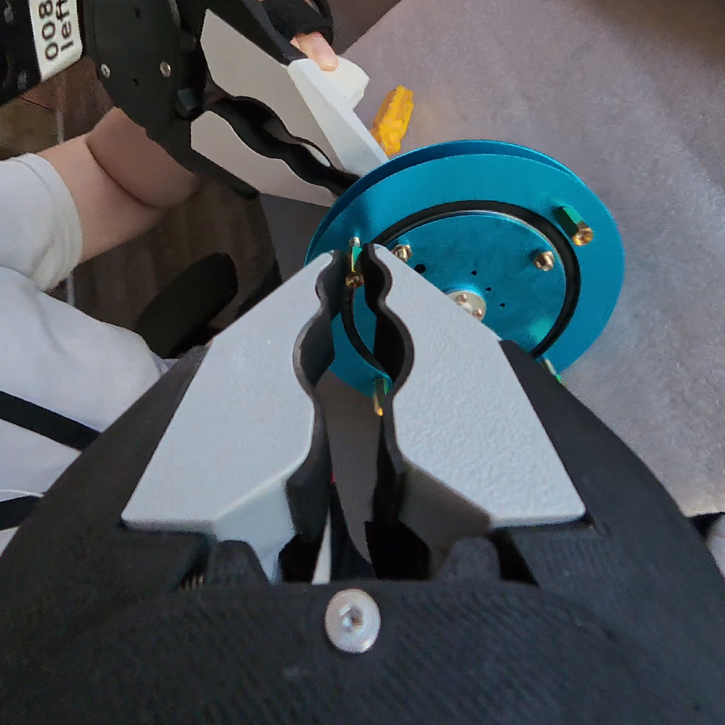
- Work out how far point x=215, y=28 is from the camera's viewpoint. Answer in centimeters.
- 16.4 centimeters.
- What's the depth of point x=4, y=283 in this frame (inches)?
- 13.6 inches.
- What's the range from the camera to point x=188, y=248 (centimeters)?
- 173.7 centimeters.
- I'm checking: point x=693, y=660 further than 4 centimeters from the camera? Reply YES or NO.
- YES.
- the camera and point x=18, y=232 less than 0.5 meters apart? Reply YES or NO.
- YES.
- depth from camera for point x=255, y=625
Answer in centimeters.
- 5.5 centimeters.
